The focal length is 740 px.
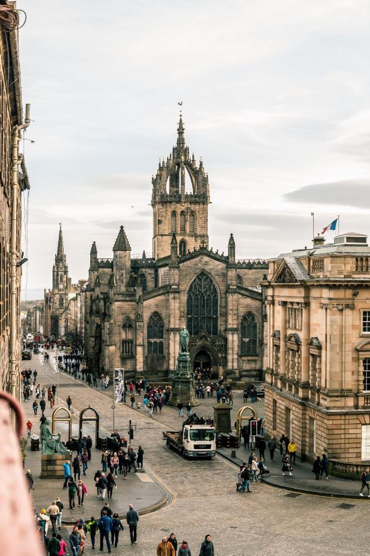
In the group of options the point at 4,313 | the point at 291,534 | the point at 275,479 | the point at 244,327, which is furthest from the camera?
the point at 244,327

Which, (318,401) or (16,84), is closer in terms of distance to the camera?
(16,84)

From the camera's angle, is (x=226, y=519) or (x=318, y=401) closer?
(x=226, y=519)

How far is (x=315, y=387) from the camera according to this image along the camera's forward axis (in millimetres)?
35969

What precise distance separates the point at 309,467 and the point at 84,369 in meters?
46.5

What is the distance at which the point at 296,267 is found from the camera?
38.4 metres

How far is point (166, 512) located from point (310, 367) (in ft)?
42.1

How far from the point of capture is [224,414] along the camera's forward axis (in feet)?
145

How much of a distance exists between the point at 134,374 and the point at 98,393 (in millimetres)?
7827

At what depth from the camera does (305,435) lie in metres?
36.8

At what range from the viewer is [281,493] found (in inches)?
1191

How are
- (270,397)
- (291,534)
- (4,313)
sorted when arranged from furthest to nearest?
(270,397)
(291,534)
(4,313)

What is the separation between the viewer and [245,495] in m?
30.0

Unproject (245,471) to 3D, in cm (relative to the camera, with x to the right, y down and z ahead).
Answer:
(250, 795, 3039)

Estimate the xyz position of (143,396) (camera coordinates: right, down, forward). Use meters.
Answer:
(-3.54, 10.19, 63.72)

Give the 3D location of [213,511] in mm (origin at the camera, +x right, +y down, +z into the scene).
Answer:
(1038, 8608, 27312)

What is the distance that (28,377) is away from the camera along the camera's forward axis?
66438 millimetres

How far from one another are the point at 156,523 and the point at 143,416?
27214 millimetres

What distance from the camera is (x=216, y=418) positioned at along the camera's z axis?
145ft

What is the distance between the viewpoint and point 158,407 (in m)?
55.9

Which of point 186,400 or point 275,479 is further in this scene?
point 186,400

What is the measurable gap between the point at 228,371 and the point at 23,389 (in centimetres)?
2174

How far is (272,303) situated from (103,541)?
22.1 m
